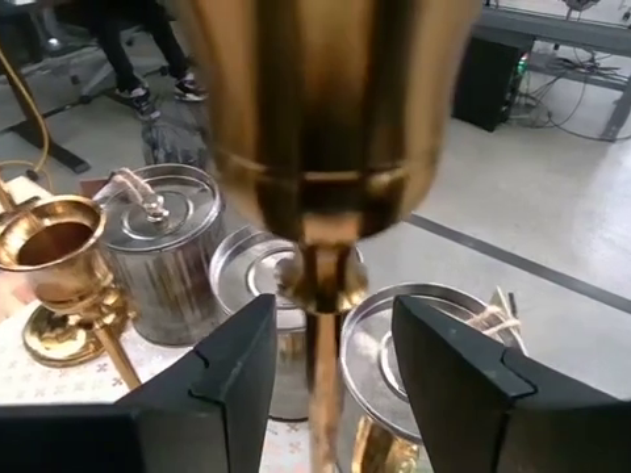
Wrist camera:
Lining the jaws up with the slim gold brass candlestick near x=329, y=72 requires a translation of 0.6 centimeters to the left and 5.7 centimeters up.
